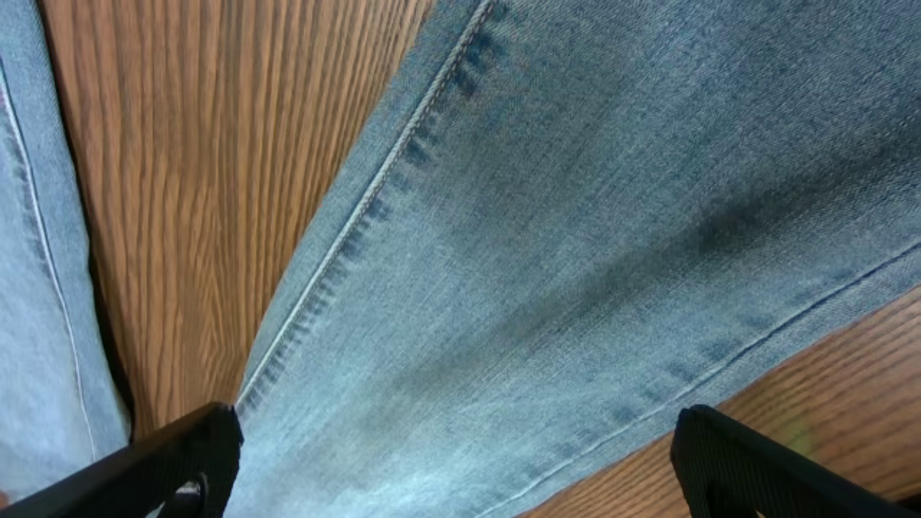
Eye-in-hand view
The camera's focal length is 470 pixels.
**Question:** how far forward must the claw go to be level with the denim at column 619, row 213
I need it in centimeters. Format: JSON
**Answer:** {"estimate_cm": 6.4}

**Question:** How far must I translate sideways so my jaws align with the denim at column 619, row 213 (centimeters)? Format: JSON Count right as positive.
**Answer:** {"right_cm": 5.0}

